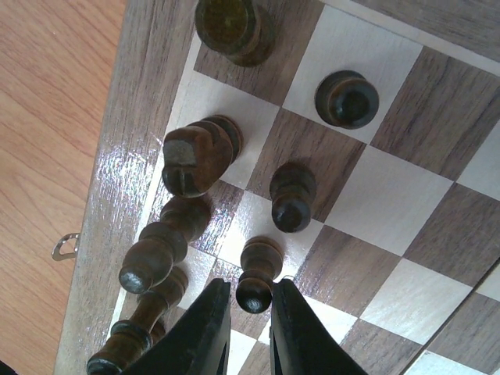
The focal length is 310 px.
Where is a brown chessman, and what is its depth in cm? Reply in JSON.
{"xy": [200, 150], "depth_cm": 7.0}
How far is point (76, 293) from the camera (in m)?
0.135
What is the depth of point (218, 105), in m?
0.098
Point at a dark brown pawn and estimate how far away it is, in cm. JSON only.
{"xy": [292, 187], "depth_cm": 8.6}
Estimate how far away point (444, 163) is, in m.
0.094
